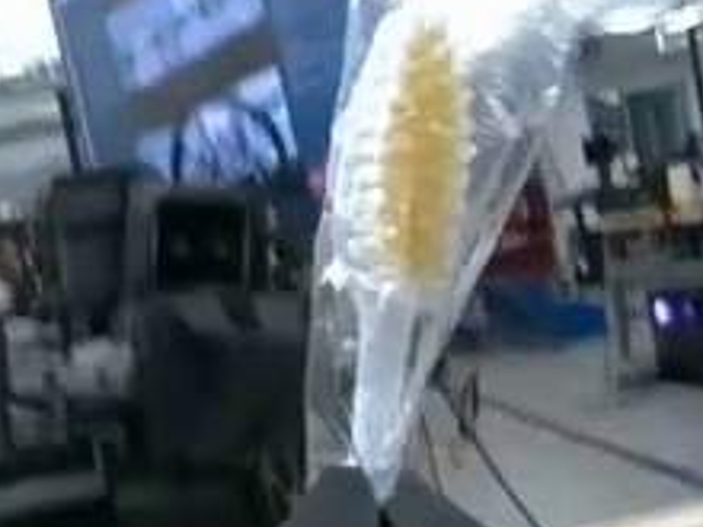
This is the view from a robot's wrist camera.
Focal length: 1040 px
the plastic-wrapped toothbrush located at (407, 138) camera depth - 11cm
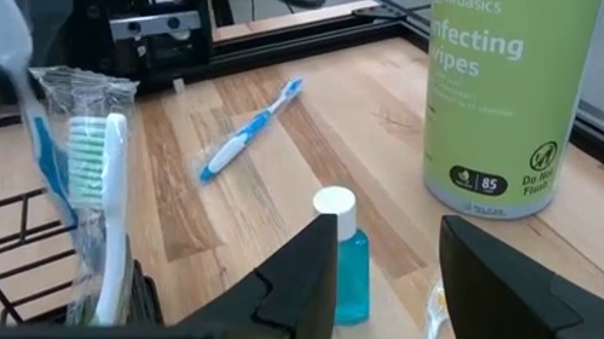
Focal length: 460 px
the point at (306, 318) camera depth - 7cm
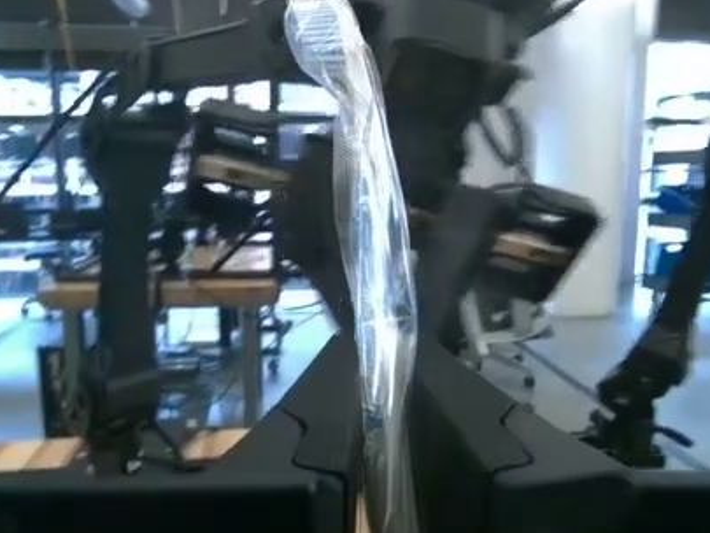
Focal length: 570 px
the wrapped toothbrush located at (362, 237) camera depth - 10cm
